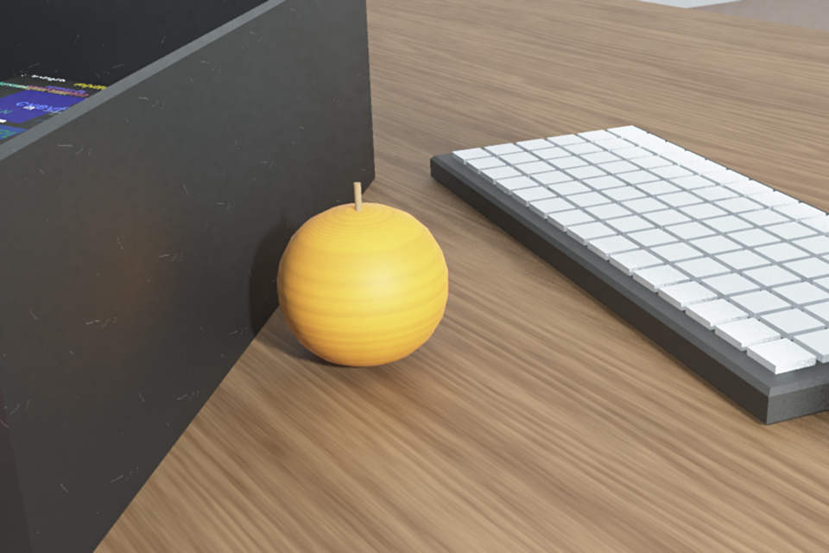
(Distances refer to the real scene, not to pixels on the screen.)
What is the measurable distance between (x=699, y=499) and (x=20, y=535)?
192 mm

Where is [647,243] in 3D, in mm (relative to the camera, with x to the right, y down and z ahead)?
(99, -14, 497)

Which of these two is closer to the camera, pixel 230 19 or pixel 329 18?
pixel 329 18

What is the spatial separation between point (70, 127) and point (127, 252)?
50 millimetres

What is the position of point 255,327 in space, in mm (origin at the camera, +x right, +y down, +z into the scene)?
(-63, 20, 464)

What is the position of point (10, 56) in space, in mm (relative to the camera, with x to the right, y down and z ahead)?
(-228, -124, 660)

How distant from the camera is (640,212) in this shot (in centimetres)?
53.3

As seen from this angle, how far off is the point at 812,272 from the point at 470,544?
0.677 feet

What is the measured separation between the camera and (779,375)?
0.389 metres

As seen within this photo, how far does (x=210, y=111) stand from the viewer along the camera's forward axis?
0.408 meters

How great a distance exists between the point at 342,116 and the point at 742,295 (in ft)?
0.743

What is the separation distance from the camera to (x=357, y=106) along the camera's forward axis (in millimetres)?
608

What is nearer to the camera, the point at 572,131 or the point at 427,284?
the point at 427,284

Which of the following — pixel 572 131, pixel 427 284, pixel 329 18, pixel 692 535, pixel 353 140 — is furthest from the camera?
pixel 572 131

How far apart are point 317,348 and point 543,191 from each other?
188 mm

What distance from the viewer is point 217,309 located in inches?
16.62

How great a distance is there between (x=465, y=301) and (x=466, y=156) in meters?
0.154

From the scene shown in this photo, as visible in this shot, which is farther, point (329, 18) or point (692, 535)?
point (329, 18)

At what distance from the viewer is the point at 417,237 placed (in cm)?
41.8

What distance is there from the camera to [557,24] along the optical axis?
105.4 cm

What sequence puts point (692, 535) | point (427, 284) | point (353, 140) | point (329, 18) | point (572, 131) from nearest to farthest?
point (692, 535), point (427, 284), point (329, 18), point (353, 140), point (572, 131)

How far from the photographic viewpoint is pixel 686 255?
48.2 cm

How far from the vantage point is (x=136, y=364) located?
0.357 meters
